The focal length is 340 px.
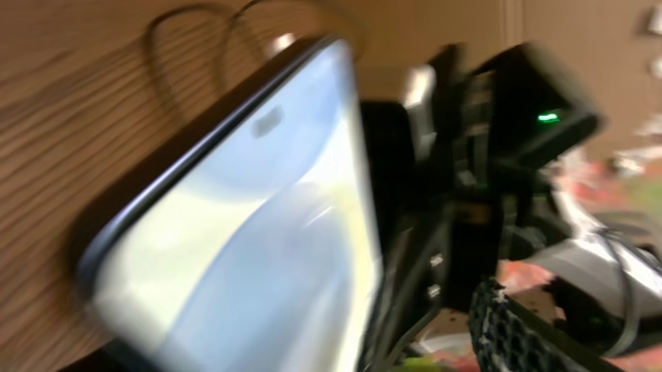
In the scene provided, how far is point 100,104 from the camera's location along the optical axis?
0.258 m

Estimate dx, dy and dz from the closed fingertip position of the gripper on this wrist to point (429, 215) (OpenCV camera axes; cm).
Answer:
(4.6, -2.1, 5.8)

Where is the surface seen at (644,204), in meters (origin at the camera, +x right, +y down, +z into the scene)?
(0.860, 0.048, 0.914)

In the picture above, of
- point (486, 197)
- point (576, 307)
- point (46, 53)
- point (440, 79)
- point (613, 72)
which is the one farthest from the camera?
point (613, 72)

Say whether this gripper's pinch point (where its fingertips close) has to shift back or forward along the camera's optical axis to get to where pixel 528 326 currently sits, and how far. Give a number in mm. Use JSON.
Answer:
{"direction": "back", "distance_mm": 25}

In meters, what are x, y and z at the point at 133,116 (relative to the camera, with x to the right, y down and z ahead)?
(-0.169, -0.060, 0.285)

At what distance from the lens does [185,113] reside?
0.345m

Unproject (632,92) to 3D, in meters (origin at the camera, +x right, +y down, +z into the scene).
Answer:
(0.704, -0.221, 0.779)

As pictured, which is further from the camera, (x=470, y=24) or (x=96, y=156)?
(x=470, y=24)

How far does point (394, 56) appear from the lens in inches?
32.99

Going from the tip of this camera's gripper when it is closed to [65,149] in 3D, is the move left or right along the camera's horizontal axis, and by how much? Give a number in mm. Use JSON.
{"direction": "left", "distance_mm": 182}

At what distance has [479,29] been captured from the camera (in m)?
0.772

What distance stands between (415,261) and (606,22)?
893mm

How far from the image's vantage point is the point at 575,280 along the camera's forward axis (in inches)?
12.30

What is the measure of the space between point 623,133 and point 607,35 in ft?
0.836

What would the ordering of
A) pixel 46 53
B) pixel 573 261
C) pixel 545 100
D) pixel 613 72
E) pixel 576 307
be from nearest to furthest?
pixel 545 100 → pixel 46 53 → pixel 573 261 → pixel 576 307 → pixel 613 72

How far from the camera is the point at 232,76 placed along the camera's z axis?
1.432 ft

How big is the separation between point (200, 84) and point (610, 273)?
1.486ft

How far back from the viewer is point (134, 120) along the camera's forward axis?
285mm

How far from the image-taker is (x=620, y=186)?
35.46 inches

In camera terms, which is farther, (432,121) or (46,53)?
(46,53)

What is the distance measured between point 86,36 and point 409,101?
0.866 ft

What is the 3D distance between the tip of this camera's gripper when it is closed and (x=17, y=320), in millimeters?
209

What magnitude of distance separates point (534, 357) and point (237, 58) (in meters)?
0.472

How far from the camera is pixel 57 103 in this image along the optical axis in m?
0.228

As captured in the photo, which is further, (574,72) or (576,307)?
(574,72)

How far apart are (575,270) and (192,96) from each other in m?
0.413
